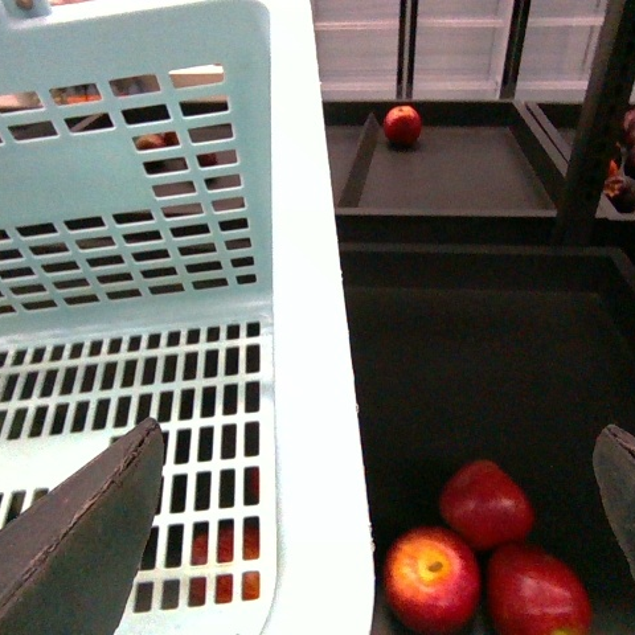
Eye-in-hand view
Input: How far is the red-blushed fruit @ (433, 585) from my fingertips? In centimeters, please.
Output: 33.1
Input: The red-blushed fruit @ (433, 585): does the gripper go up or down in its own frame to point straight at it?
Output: down
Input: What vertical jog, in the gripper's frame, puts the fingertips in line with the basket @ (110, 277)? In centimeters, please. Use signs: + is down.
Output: 7.1
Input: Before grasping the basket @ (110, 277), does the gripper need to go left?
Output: Yes
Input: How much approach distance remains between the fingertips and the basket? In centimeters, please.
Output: 22.6
